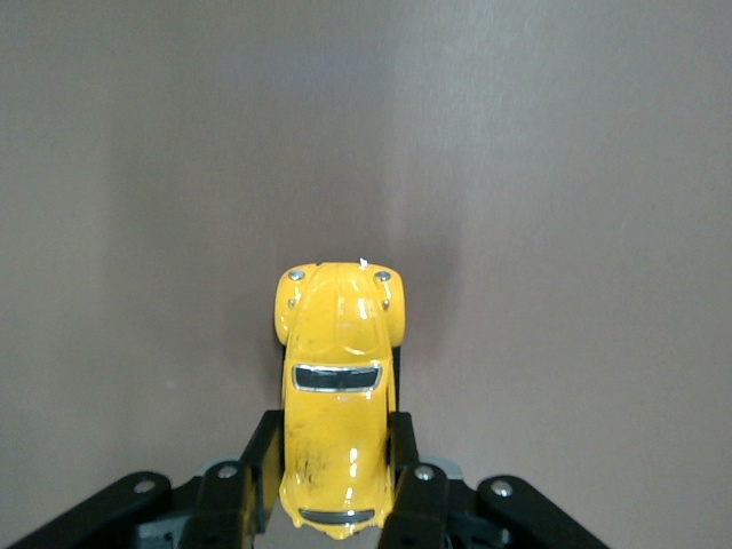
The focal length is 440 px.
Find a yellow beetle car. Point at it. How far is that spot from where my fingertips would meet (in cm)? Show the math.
Where the fingertips would meet: at (339, 437), depth ≈ 16.4 cm
Yellow beetle car: at (339, 311), depth ≈ 14.9 cm
Forward = object depth - fingertip depth = 14.9 - 16.4 = -1.5 cm
Right of the fingertips ≈ 0.1 cm
Down from the fingertips ≈ -4.8 cm
Total distance = √(forward² + right² + down²) = √((-1.5)² + 0.1² + (-4.8)²) = 5.0 cm
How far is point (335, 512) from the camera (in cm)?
14.3
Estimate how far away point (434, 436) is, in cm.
18.3
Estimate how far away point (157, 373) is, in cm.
17.9
